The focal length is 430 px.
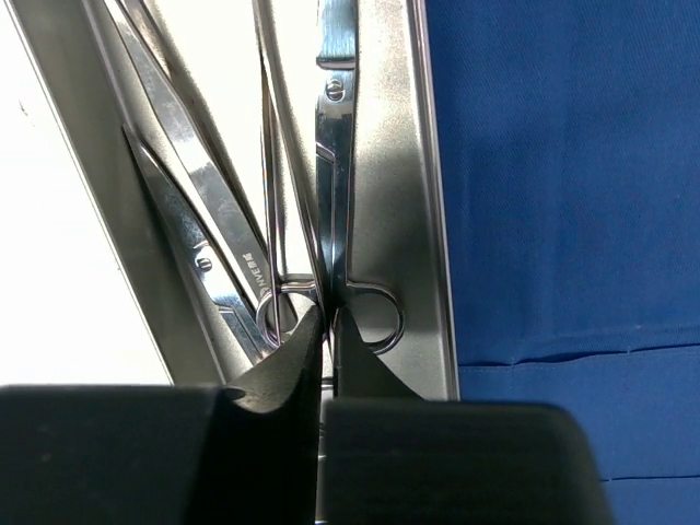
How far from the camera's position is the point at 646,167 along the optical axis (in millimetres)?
124

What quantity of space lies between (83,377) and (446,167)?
0.165 meters

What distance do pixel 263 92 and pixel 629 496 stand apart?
0.705ft

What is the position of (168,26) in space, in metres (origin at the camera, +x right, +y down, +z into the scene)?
(-0.049, -0.065, 0.116)

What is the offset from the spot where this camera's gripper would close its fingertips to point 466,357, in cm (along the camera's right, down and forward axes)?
(4.9, 1.6, 0.7)

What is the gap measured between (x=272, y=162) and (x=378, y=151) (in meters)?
0.032

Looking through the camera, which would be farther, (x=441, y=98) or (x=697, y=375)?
(x=697, y=375)

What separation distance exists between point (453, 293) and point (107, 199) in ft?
0.358

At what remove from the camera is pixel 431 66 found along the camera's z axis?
116 millimetres

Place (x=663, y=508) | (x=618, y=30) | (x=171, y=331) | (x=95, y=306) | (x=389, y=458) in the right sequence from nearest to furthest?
(x=389, y=458)
(x=618, y=30)
(x=171, y=331)
(x=95, y=306)
(x=663, y=508)

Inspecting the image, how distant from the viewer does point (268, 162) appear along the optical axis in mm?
129

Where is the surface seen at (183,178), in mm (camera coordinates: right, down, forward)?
(-51, -27, 132)

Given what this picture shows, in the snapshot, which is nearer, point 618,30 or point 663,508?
point 618,30

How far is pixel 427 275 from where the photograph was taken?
0.143 meters

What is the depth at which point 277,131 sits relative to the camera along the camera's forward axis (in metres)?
0.126

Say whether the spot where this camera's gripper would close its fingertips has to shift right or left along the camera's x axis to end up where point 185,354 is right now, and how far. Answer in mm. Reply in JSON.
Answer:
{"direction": "left", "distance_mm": 49}

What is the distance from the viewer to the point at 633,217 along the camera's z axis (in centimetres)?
13.1

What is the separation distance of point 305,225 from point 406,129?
1.66 inches

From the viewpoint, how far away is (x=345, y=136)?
12.4 centimetres

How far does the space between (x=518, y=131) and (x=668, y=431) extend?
13.5cm

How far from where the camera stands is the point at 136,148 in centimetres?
12.7

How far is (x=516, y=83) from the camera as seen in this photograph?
11.7 centimetres

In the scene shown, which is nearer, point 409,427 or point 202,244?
point 409,427

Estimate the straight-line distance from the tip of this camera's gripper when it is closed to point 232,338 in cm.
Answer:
3.9

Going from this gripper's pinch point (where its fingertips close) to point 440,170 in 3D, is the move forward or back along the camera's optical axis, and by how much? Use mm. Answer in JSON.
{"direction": "back", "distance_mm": 23}

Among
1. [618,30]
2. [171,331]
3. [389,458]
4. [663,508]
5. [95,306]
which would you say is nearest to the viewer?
[389,458]

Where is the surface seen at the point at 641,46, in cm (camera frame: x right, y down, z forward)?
(7.7, -5.8, 11.2)
